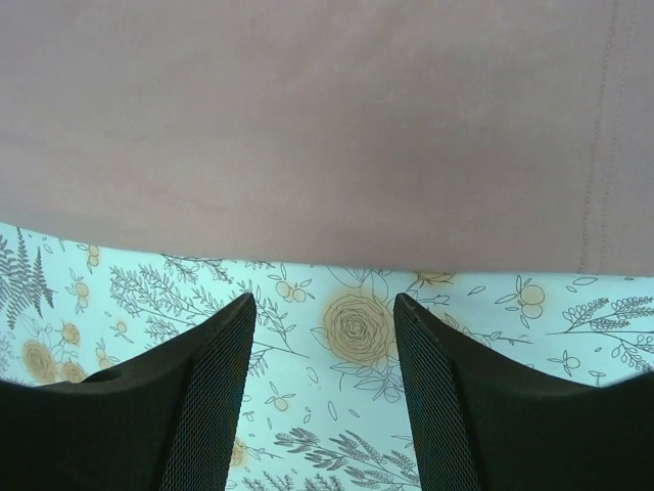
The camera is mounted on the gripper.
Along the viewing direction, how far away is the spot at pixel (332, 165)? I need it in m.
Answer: The spot at pixel (332, 165) sits about 0.204 metres away.
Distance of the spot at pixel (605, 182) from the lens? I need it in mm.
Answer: 163 millimetres, roughly.
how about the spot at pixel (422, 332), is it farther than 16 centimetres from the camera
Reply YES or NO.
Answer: NO
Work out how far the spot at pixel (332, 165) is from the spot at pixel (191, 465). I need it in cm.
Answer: It comes to 15.4 centimetres.
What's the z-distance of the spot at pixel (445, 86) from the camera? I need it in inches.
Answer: The camera is 7.0 inches from the spot at pixel (445, 86).
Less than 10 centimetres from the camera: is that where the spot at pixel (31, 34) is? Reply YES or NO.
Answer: NO
